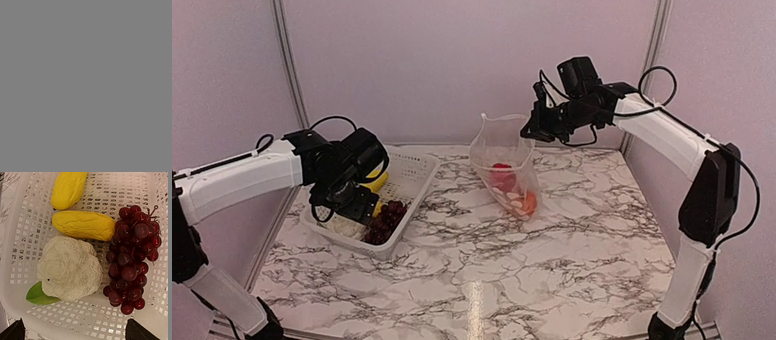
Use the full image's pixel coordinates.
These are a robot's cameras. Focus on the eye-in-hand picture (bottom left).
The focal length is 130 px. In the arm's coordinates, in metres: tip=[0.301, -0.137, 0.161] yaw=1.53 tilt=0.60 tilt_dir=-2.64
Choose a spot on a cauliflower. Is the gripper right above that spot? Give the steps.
Cauliflower: at (69, 267)
Where the gripper would land: (101, 294)
Offset right in the picture ≈ -0.034 m
Offset up in the picture ≈ 0.050 m
Picture right, in the arm's axes = (cos(yaw), sin(yaw)) = (cos(1.53), sin(1.53)) = (0.041, 0.999)
Picture up, in the arm's axes = (-sin(yaw), cos(yaw)) = (-0.999, 0.041)
Move = offset right * picture right + offset up * picture up = -0.034 * (0.041, 0.999) + 0.050 * (-0.999, 0.041) = (-0.051, -0.032) m
Goal = tip + move = (0.301, -0.137) + (-0.051, -0.032) = (0.250, -0.169) m
Length of the move = sqrt((-0.051)^2 + (-0.032)^2) = 0.060 m
Lined up (within 0.02 m)? 0.060 >= 0.02, so no
